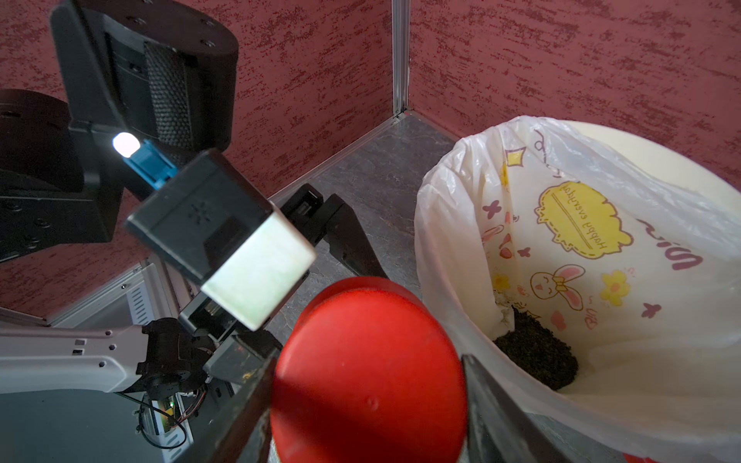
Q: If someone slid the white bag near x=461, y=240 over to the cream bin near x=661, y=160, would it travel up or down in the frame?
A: up
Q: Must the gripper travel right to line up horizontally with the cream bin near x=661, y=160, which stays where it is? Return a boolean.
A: True
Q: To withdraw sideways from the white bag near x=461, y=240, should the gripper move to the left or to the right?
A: left
